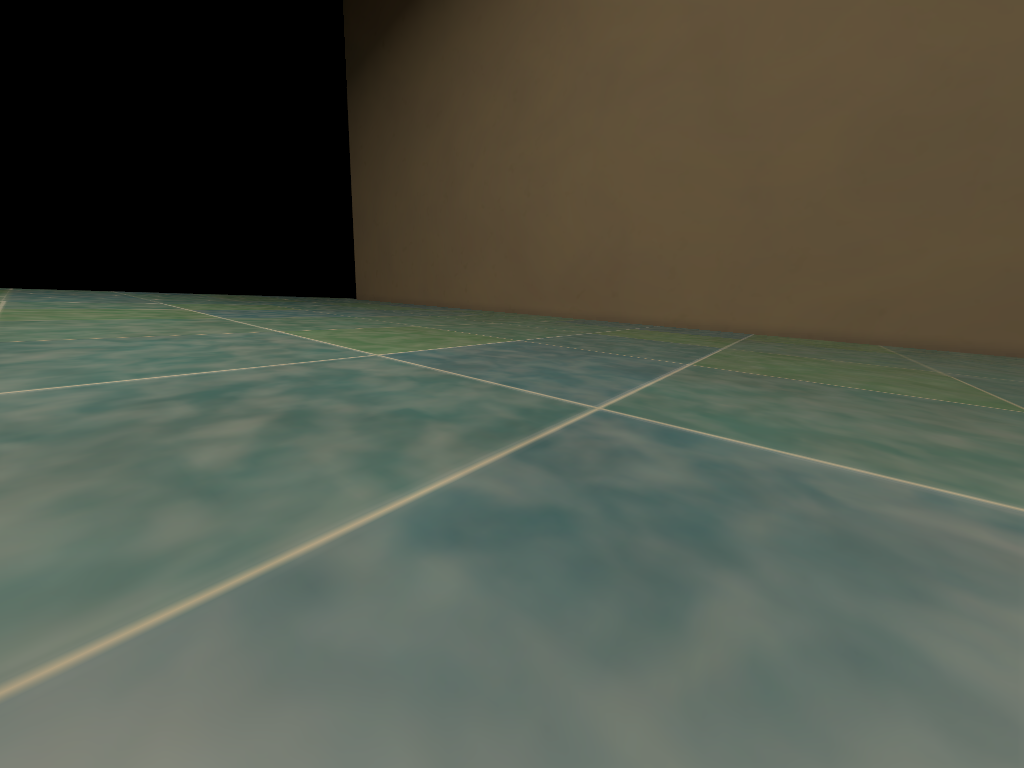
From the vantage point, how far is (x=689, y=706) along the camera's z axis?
3.19 inches

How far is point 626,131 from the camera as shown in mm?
1439

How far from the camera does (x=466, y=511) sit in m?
0.149

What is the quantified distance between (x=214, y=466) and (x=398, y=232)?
2.512m

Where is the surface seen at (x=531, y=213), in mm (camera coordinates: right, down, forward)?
(94, -820, 1757)

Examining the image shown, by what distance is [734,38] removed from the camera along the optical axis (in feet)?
3.916

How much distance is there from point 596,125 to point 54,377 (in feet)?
5.778

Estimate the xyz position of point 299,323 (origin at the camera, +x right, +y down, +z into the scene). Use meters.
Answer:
(-0.488, -0.139, 0.840)

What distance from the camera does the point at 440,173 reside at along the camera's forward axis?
208.0cm

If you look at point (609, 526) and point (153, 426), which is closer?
point (609, 526)

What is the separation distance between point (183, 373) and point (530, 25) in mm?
2063

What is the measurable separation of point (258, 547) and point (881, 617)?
19.5 cm

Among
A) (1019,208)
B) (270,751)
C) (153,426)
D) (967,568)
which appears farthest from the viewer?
(1019,208)

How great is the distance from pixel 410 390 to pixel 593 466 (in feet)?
0.625

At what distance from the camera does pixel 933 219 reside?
99.5cm

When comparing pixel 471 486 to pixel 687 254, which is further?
pixel 687 254

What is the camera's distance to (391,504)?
0.151 m

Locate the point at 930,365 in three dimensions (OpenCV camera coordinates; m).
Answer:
(0.792, -0.035, 0.691)

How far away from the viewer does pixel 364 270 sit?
8.827 feet

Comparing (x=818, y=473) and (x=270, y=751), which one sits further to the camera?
(x=818, y=473)

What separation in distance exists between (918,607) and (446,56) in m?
2.595

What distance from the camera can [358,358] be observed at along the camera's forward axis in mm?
460

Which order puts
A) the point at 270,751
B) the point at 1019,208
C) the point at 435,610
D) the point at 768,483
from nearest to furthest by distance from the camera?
1. the point at 270,751
2. the point at 435,610
3. the point at 768,483
4. the point at 1019,208
